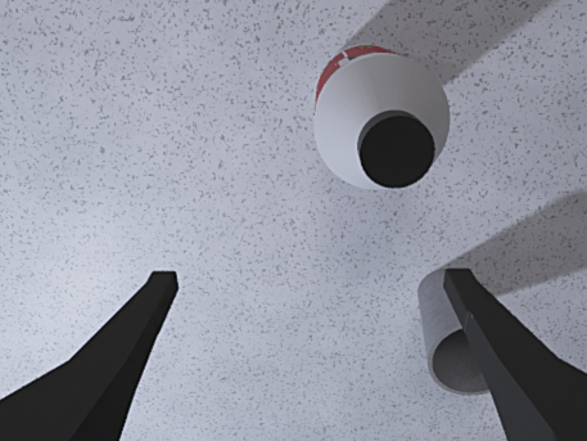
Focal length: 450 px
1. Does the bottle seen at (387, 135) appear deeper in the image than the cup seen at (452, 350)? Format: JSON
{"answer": false}
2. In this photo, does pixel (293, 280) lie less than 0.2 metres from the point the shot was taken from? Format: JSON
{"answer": false}
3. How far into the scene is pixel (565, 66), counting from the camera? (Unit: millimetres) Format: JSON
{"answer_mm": 313}
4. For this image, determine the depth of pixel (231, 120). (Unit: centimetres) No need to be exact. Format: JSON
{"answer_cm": 34}
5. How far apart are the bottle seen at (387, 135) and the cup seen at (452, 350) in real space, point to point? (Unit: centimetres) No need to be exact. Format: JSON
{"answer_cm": 25}
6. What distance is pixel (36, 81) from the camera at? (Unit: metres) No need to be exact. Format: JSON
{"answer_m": 0.34}
